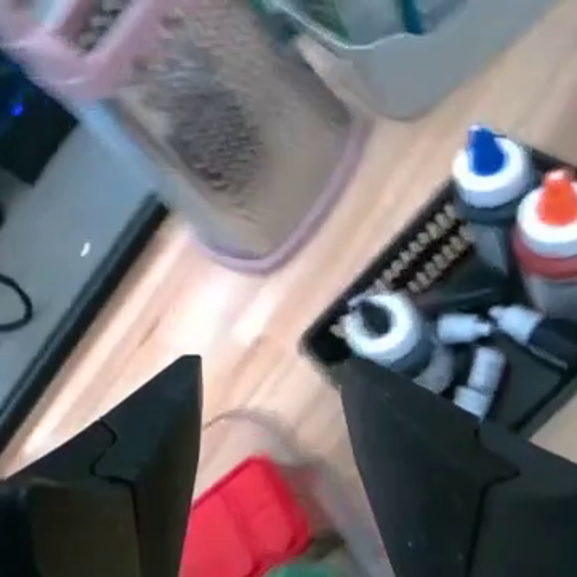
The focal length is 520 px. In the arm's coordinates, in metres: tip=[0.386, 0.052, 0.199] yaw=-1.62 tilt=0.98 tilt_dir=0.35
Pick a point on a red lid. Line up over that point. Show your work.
Red lid: at (247, 534)
Spot straight below the gripper: (451, 506)
Error right in the picture ≈ -0.076 m
Error up in the picture ≈ -0.017 m
Picture right, in the arm's axes = (cos(yaw), sin(yaw)) = (cos(-1.62), sin(-1.62)) = (-0.049, -0.999)
Picture up, in the arm's axes = (-sin(yaw), cos(yaw)) = (0.999, -0.049)
Move = error right * picture right + error up * picture up = -0.076 * (-0.049, -0.999) + (-0.017) * (0.999, -0.049) = (-0.013, 0.077) m
Target = tip + move = (0.386, 0.052) + (-0.013, 0.077) = (0.373, 0.129) m
Length of the move = sqrt((-0.013)^2 + 0.077^2) = 0.078 m
Lined up to begin with (within 0.02 m)? 0.078 >= 0.02, so no
